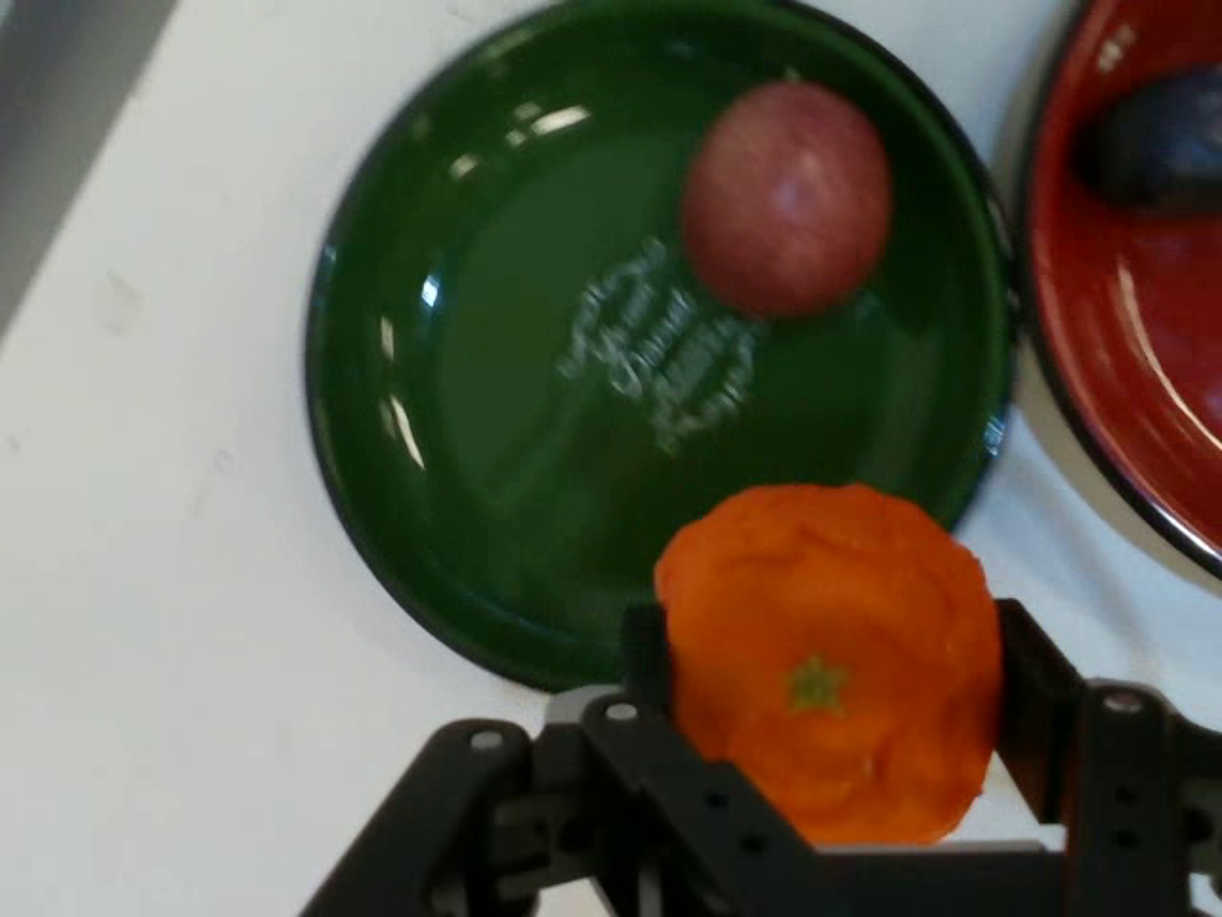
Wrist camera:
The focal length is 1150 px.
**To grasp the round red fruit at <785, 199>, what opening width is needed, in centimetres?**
It measures about 5.9 centimetres.

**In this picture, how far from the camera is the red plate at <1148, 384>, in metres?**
I'd say 0.336 metres.

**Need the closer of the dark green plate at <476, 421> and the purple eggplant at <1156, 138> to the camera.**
It's the purple eggplant.

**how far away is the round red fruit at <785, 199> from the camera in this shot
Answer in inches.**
I'd say 12.4 inches.

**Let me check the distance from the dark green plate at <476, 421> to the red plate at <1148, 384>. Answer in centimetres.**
I get 21.0 centimetres.

